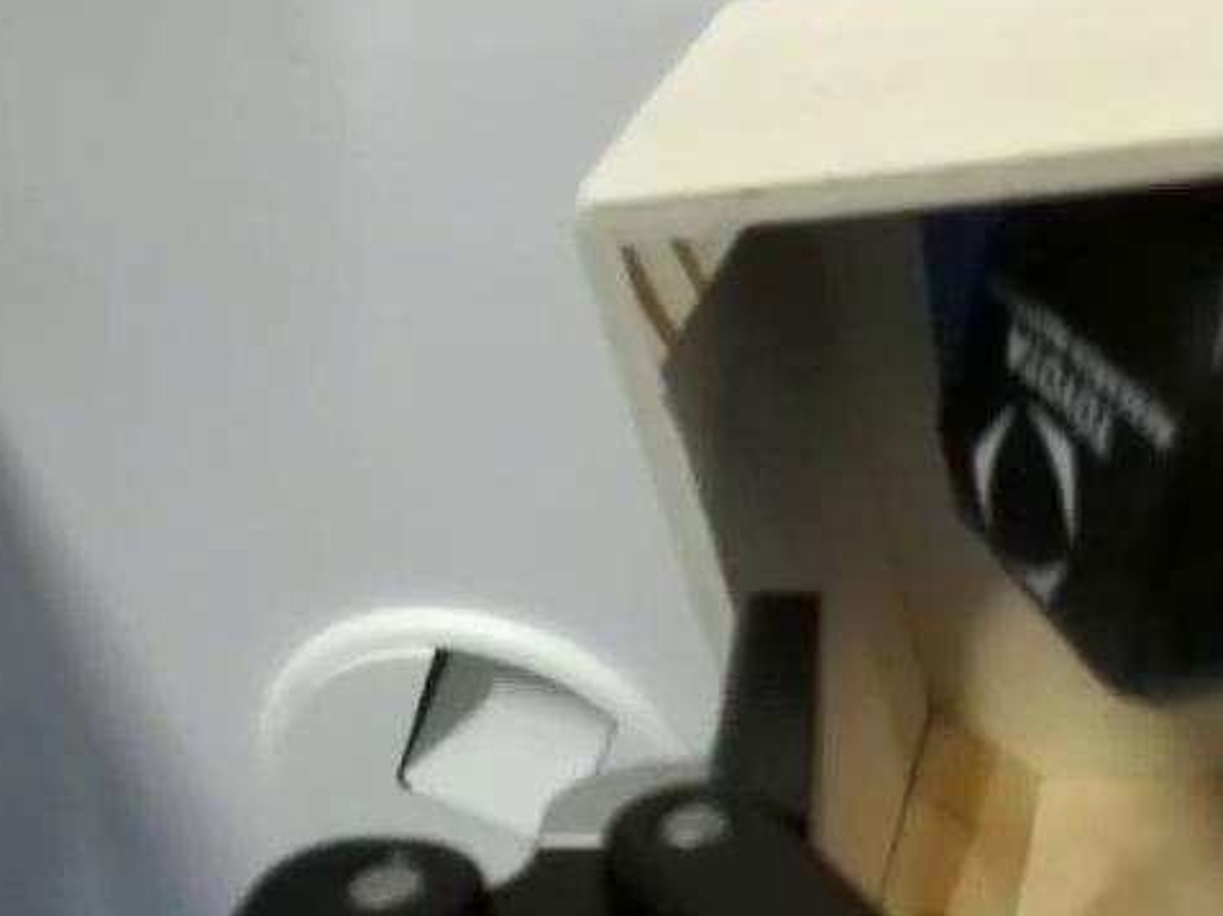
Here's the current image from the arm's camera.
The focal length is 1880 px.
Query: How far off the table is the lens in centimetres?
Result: 22
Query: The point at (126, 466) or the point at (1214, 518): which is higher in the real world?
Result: point at (1214, 518)
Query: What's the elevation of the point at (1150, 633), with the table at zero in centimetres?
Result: 7
